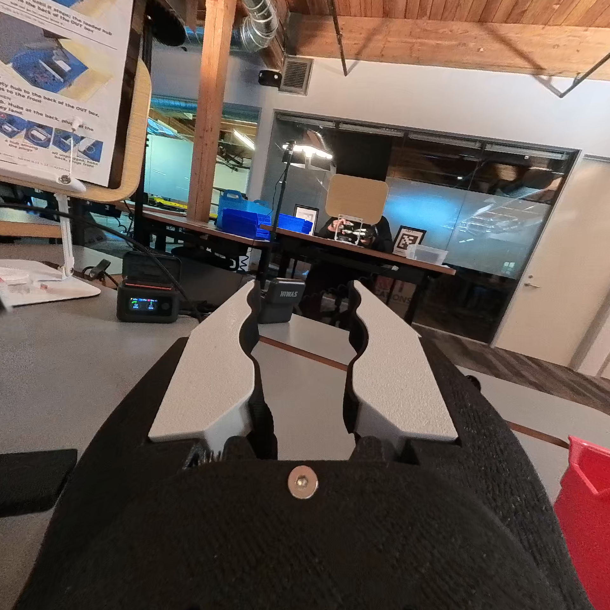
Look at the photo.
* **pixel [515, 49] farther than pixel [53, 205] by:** 2.2 ft
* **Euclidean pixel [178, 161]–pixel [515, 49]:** 15.1 ft
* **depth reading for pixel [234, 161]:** 13.3 ft
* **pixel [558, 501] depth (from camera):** 0.4 ft
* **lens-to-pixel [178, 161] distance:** 13.9 ft
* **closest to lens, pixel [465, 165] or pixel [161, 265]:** pixel [161, 265]
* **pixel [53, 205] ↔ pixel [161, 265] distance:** 8.6 ft
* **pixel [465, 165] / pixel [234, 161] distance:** 10.7 ft
